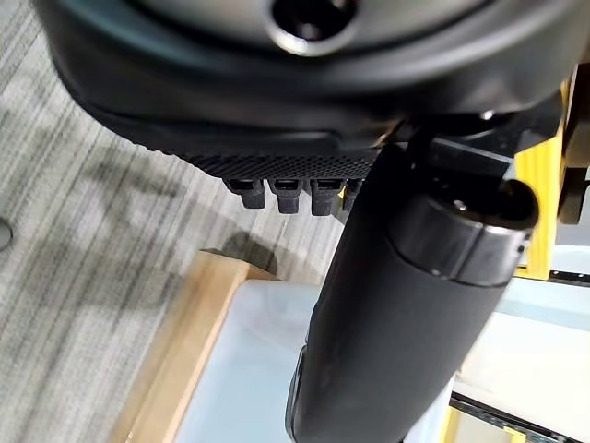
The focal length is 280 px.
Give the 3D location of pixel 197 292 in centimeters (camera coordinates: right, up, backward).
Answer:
(-24.0, -12.5, -60.7)

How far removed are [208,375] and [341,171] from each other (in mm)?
521

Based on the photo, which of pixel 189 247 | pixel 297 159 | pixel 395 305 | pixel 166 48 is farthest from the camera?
pixel 189 247

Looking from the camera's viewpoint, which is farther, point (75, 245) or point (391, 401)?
point (75, 245)

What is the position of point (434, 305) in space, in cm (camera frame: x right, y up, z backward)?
(2.7, -1.5, -6.1)

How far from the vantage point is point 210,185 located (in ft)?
2.070

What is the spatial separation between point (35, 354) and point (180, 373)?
234 millimetres

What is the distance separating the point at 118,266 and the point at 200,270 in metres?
0.157

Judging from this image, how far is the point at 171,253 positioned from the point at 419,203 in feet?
2.042

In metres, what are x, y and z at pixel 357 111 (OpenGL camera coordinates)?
(0.009, 0.022, -0.051)

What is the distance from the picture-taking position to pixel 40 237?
1.488ft

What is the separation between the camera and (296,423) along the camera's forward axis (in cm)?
10.1

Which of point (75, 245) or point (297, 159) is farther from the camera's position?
point (75, 245)

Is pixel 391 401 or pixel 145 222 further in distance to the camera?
pixel 145 222

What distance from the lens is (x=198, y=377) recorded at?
513 mm

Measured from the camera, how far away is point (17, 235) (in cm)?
43.5

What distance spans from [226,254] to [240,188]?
54.6 cm

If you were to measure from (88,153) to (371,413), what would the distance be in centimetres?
59.3

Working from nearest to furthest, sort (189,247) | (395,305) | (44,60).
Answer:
1. (395,305)
2. (44,60)
3. (189,247)

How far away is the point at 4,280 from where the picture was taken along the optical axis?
429 mm

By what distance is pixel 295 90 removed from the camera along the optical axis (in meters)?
0.047

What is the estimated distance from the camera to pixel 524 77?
0.046 meters

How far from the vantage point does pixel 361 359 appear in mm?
73
